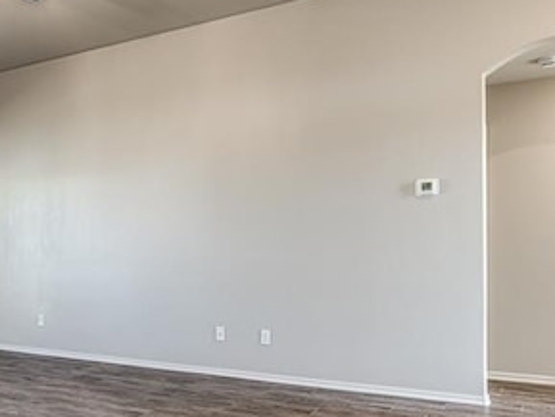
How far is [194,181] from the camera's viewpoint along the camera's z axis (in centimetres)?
519

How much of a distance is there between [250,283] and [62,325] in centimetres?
218

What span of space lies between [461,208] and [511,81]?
193 cm

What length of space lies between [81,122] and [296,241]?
259cm

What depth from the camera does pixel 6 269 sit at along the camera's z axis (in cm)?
602

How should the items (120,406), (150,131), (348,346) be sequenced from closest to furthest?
1. (120,406)
2. (348,346)
3. (150,131)

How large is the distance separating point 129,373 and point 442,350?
254 centimetres

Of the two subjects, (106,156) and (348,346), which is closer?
(348,346)

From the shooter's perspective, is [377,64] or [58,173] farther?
[58,173]

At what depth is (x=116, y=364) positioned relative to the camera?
5.29m

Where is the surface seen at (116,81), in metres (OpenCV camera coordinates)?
(-1.58, -1.22, 5.62)

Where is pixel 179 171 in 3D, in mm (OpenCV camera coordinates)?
(-904, -322, 5266)

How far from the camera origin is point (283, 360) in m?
4.76

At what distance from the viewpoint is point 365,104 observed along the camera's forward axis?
4.69m

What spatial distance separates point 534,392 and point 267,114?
119 inches

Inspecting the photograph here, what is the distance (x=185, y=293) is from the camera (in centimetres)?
515

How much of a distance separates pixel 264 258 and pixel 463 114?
1776 mm

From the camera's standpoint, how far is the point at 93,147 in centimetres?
567

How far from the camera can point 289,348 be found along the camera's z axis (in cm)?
475

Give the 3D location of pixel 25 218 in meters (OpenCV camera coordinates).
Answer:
(-2.72, 0.09, 5.96)

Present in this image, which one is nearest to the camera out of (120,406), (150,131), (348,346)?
(120,406)

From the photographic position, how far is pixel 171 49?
5407mm

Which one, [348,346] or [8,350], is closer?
[348,346]
